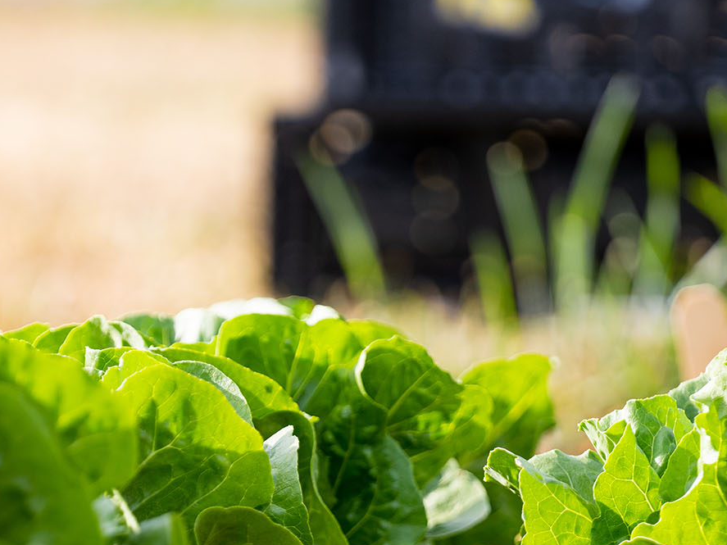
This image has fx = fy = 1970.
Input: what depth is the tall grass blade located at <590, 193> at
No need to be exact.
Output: About 4 ft.
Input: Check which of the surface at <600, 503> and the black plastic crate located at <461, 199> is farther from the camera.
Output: The black plastic crate located at <461, 199>.
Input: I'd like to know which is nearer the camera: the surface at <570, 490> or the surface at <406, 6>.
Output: The surface at <570, 490>.
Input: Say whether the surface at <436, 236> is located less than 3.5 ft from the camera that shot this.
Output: No.
